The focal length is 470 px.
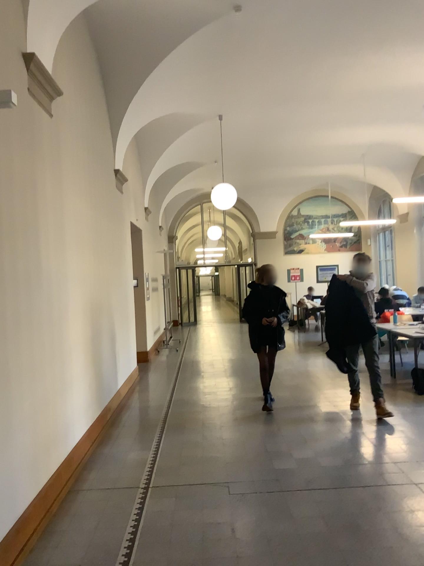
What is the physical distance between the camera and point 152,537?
294cm

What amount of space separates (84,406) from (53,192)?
2.07 metres

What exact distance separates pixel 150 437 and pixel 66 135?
120 inches

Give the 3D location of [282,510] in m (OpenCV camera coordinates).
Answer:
(0.49, 1.59, 3.19)

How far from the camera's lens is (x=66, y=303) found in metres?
3.99

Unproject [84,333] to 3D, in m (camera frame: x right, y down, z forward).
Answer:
(-1.24, 0.56, 4.58)

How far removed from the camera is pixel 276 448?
14.2 ft

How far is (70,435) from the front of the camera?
3992 mm

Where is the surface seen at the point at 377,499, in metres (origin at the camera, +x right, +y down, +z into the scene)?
(1.17, 1.56, 3.30)

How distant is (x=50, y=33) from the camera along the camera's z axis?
359 centimetres

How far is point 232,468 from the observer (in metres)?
3.94

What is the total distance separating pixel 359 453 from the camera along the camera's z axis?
13.5ft

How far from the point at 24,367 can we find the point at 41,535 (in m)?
1.10

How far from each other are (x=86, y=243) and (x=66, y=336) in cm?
120

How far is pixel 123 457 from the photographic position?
4.27 meters

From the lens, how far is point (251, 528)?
299 cm

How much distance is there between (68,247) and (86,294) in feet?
2.43
